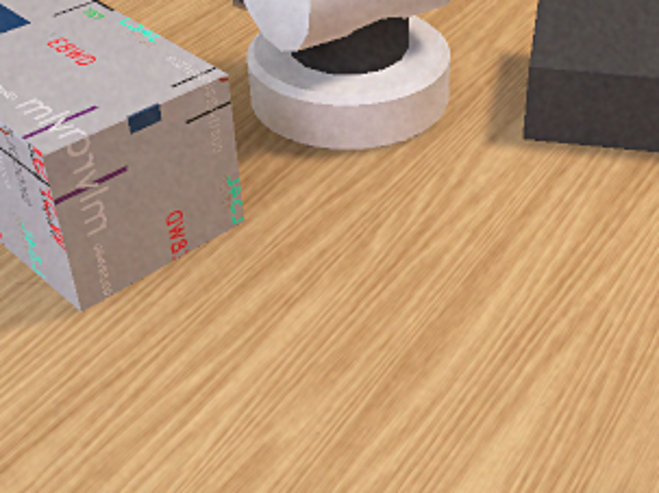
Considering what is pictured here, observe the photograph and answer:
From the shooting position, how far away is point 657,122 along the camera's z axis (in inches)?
20.77

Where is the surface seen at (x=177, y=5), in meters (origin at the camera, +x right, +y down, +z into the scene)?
(-0.099, -0.158, 0.688)

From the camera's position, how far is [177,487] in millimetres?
388

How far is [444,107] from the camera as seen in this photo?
0.570 meters

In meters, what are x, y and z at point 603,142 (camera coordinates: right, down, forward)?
(0.146, -0.056, 0.542)

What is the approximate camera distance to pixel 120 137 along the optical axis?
1.416ft

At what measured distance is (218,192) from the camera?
485 millimetres

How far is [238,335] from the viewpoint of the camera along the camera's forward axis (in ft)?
1.467

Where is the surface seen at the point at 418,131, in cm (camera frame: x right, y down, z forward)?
(4.8, -6.2, 55.3)

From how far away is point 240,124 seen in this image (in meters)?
0.574

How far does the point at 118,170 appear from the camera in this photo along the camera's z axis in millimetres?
439

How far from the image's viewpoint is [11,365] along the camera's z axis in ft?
1.443
